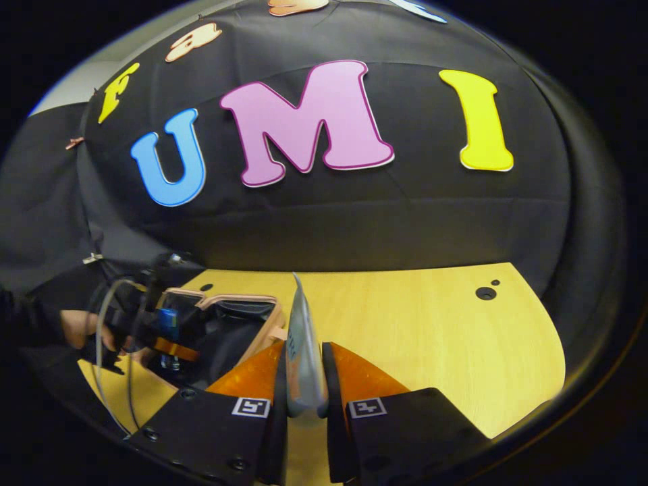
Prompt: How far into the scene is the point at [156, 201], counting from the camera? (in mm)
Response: 565

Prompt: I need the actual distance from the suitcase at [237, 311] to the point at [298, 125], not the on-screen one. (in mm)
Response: 504

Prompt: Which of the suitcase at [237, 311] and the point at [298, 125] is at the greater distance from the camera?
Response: suitcase at [237, 311]

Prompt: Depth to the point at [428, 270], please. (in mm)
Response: 560

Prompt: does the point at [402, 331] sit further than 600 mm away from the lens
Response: No.

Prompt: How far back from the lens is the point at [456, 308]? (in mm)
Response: 395

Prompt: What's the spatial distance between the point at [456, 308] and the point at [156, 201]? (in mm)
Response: 937

